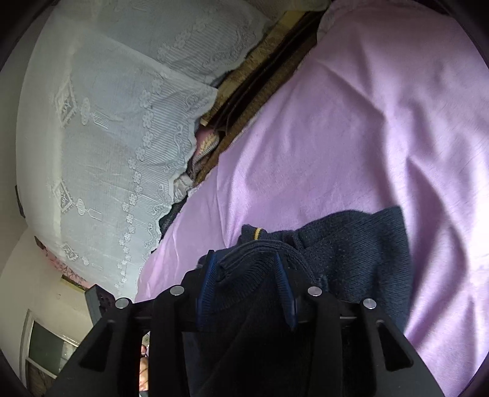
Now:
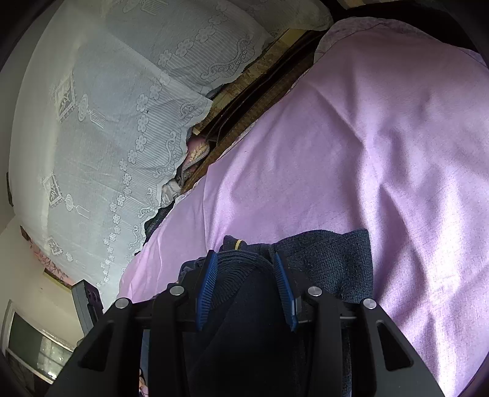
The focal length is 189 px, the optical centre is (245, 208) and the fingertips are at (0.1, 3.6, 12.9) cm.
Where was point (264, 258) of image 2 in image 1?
[290, 246]
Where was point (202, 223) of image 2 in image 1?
[217, 215]
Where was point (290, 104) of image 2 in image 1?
[299, 83]
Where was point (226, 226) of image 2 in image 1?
[243, 215]
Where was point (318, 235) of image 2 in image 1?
[347, 217]
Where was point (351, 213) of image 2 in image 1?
[379, 191]
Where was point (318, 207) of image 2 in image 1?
[342, 187]
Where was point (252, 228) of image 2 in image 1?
[271, 215]
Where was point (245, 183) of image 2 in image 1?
[260, 168]
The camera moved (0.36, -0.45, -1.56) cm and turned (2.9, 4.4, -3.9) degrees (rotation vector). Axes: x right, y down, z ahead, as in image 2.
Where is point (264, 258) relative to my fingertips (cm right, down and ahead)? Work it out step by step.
Match in image 1: (290, 246)
Lens distortion: small
Corrected for the turn = (290, 246) rotated by (-2.9, -4.4, 3.9) degrees = (272, 258)
Parallax in x = 272 - 264 = 8 px, too small to triangulate
Depth by eye ~ 14.8 cm
Right of the camera ~ 1.5 cm
Down from the camera ~ 4.1 cm
From the fingertips = (right, down, depth) - fingertips = (1.5, 4.1, 14.8) - (0.1, 3.6, 12.9) = (1.4, 0.5, 1.9) cm
Between the fingers? no
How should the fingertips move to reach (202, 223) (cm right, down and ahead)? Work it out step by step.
Match in image 1: (217, 215)
Lens distortion: small
Corrected for the turn = (217, 215) rotated by (-2.9, -4.4, 3.9) degrees = (201, 222)
Parallax in x = 201 - 202 = -1 px, too small to triangulate
Depth by eye ~ 31.7 cm
Right of the camera ~ -7.4 cm
Down from the camera ~ 2.7 cm
From the fingertips = (right, down, depth) - fingertips = (-7.4, 2.7, 31.7) - (0.1, 3.6, 12.9) = (-7.5, -0.9, 18.8) cm
Between the fingers? no
